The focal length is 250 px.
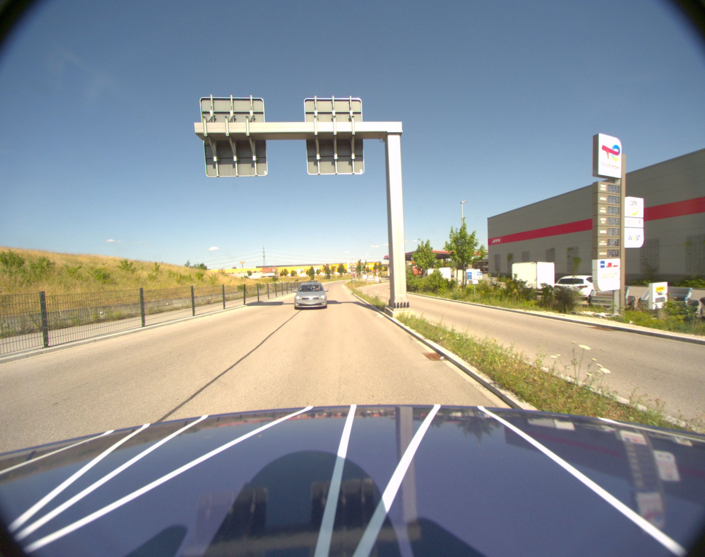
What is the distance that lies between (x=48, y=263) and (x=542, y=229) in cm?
4401

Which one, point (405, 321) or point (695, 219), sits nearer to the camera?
point (405, 321)

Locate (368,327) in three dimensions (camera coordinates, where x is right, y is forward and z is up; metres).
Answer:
(0.52, 8.64, -1.60)

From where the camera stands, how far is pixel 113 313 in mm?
12047

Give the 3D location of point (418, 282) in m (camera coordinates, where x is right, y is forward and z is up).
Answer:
(6.08, 23.24, -0.11)

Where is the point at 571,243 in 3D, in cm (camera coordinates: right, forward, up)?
(2160, 2453, 371)

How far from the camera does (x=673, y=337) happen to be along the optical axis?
6.29 metres

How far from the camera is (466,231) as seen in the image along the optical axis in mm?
17732

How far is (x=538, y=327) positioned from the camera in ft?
25.2

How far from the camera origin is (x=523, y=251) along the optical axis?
3037 cm

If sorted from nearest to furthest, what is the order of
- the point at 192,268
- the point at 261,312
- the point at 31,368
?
the point at 31,368
the point at 261,312
the point at 192,268

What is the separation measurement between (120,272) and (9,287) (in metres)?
9.81

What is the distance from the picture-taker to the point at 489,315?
10171 millimetres

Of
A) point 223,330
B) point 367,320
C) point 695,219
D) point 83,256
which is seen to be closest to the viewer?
point 223,330

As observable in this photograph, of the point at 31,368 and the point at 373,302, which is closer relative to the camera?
the point at 31,368

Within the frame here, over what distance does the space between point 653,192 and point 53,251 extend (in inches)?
1972

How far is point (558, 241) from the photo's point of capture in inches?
1019

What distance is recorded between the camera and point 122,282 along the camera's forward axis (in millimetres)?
20055

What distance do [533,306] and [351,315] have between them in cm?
792

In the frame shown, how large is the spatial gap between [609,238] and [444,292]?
10808 mm

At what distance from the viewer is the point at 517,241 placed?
103ft

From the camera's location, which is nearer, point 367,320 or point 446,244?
point 367,320

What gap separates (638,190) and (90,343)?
1305 inches
